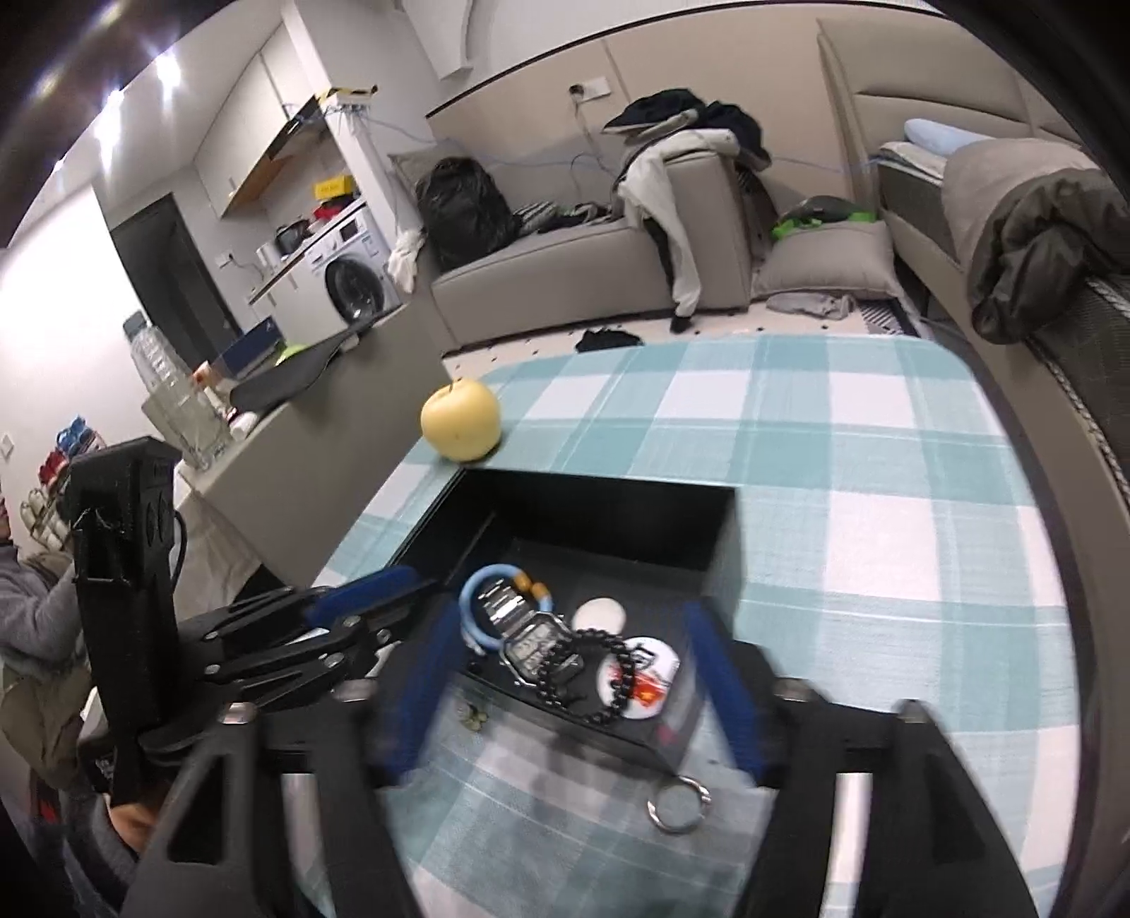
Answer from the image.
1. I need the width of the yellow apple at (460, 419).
7.3 cm
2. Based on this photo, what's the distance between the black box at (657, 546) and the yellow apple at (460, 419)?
21.5 cm
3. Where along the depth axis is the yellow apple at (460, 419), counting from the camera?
36.7 cm
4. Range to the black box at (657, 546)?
24.1 cm
